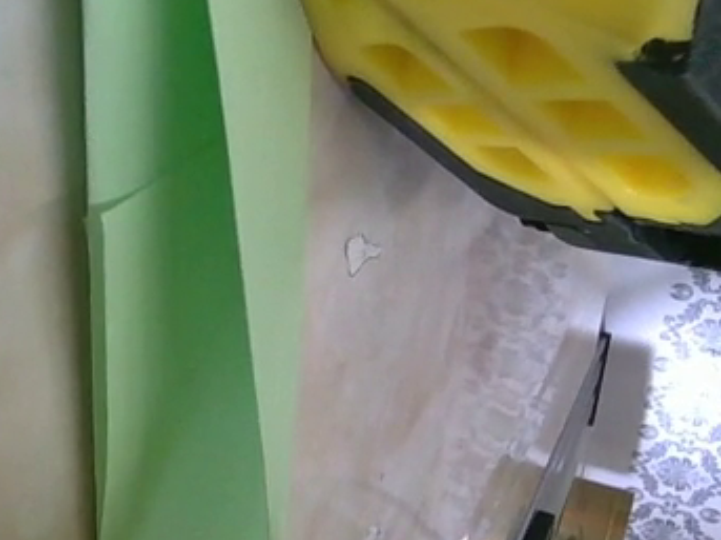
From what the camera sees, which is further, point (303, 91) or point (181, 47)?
point (303, 91)

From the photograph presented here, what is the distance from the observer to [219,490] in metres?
0.094

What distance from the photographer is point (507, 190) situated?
0.127 metres

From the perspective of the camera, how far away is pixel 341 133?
12.3cm

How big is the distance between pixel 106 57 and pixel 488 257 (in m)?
0.172

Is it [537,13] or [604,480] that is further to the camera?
[604,480]

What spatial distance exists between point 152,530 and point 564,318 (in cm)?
34.5

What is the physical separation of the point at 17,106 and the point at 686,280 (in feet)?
2.019

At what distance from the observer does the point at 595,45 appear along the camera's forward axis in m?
0.077

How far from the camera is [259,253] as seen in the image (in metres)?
0.093

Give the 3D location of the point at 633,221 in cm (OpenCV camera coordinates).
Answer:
(3.6, -0.6, 11.7)

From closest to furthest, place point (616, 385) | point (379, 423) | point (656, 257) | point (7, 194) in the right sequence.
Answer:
point (7, 194), point (656, 257), point (379, 423), point (616, 385)

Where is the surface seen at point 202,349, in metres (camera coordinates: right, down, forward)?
(-0.017, 0.009, 0.088)

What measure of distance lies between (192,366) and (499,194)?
0.199ft

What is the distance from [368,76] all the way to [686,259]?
0.174 ft

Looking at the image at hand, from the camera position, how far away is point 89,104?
0.068m

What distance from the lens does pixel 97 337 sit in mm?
76

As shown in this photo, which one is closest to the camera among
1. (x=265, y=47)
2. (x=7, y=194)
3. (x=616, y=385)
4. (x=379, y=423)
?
(x=7, y=194)

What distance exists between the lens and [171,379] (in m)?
0.085

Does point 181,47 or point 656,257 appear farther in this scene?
point 656,257

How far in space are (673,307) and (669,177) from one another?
572 mm

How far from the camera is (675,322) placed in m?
0.638

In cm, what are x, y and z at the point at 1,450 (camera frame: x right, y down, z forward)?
(-3.1, 1.6, 6.8)
